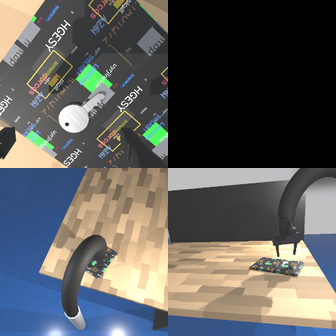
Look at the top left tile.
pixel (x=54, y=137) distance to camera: 0.18 m
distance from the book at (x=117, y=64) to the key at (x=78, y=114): 0.06 m
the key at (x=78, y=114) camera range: 0.17 m
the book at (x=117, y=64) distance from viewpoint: 0.16 m
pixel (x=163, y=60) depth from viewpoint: 0.16 m
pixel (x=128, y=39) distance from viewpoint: 0.16 m
